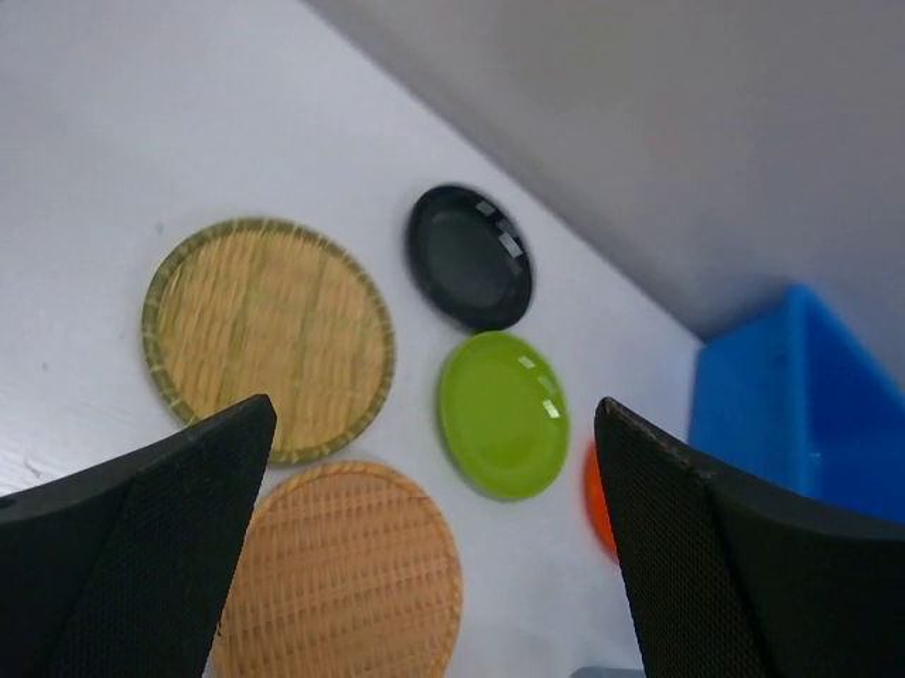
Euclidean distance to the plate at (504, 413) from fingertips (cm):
36
